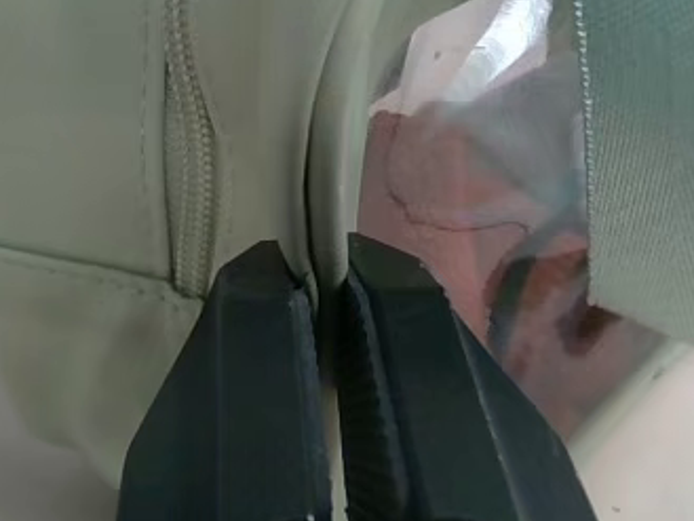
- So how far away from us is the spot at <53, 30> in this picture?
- 0.118 m
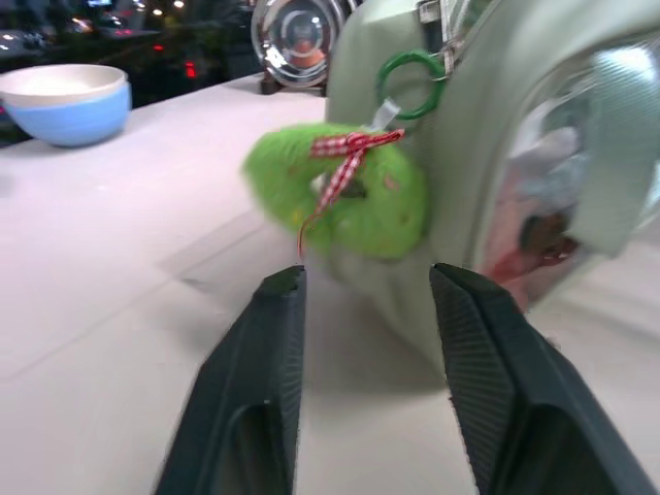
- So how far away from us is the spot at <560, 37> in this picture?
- 0.105 m
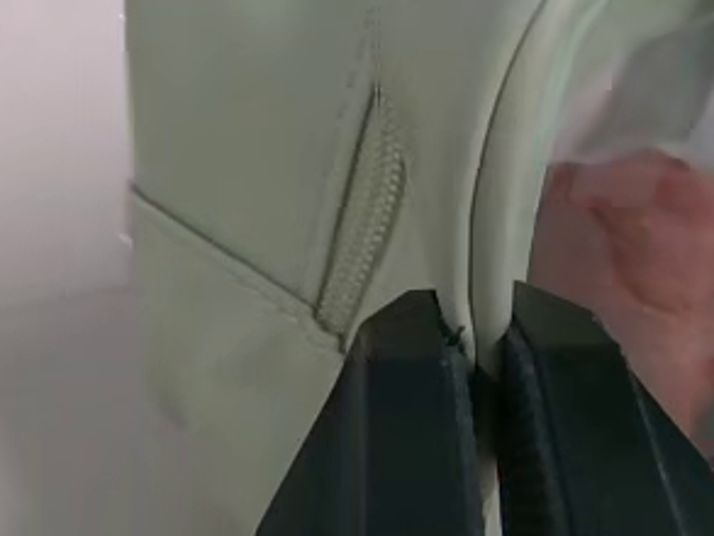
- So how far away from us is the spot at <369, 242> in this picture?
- 0.119 m
